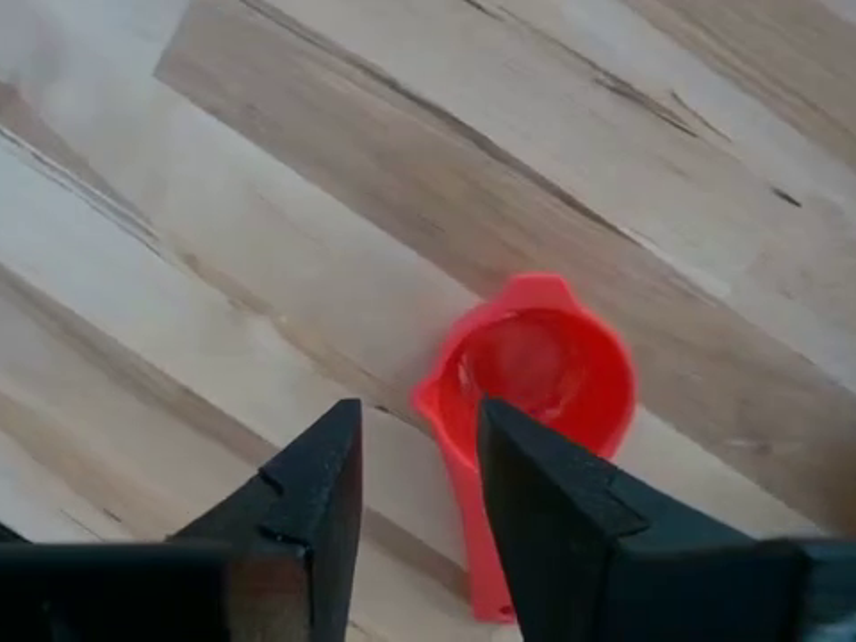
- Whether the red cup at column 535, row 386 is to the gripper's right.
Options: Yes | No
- Yes
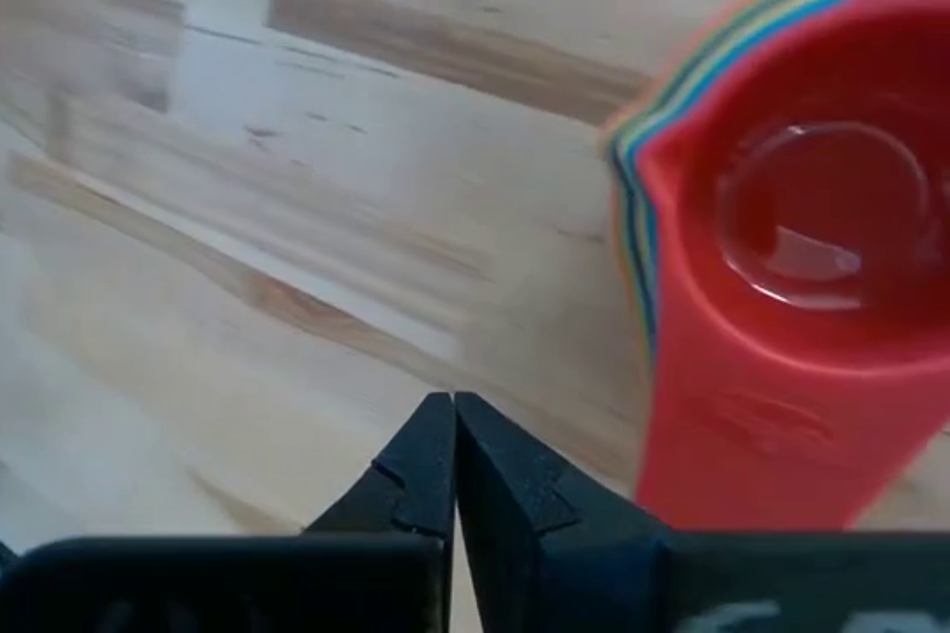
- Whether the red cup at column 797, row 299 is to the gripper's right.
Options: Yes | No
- Yes
